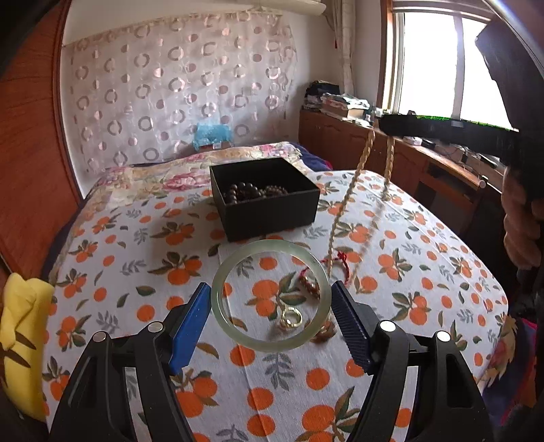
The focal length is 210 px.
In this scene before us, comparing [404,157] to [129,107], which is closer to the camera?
[404,157]

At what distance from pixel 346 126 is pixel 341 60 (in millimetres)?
854

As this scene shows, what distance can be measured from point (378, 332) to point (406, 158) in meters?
1.462

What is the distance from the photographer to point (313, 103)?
6.160 ft

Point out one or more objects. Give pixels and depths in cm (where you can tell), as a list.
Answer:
- pale green jade bangle (221, 296)
- black box (272, 214): 26.0 cm
- gold ring (291, 319)
- yellow plush toy (20, 337)
- orange-print cloth (112, 272): 20.7 cm
- red cord bracelet (342, 264)

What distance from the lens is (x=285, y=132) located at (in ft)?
6.944

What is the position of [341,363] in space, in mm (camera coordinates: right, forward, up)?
(62, 150, -116)

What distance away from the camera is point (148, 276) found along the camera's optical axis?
210 mm

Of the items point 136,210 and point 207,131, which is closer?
point 136,210

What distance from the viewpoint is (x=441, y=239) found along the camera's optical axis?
0.947ft

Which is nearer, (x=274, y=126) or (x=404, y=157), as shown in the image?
(x=404, y=157)

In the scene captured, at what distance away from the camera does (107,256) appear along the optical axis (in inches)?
8.86

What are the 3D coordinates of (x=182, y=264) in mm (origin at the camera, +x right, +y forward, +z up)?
(-106, 231, -39)

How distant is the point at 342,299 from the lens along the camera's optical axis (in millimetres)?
97

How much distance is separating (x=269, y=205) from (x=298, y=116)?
7.293ft

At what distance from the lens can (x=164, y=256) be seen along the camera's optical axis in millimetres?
238

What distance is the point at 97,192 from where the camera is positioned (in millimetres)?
873

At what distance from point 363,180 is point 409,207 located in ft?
0.416
